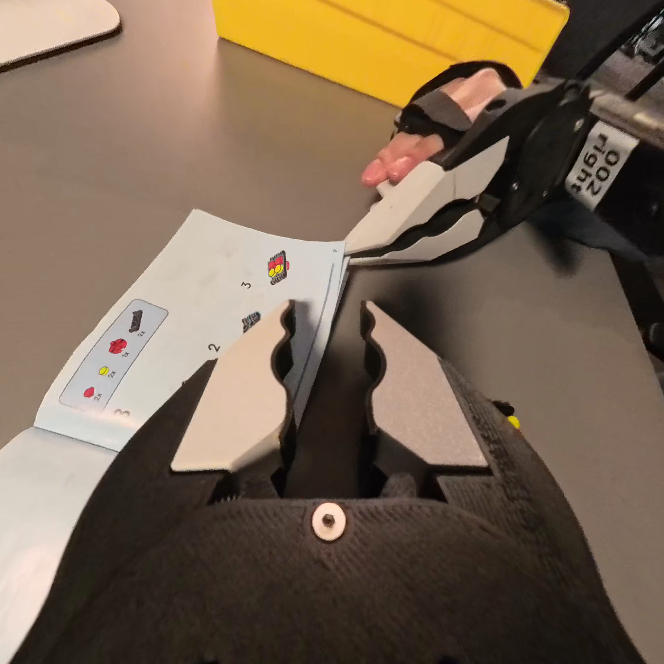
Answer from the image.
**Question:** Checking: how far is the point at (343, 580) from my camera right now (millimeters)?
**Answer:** Roughly 43 millimetres from the viewpoint.

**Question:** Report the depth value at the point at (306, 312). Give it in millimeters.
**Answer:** I'd estimate 163 millimetres.

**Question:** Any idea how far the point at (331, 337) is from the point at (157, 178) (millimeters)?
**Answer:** Somewhere around 149 millimetres.

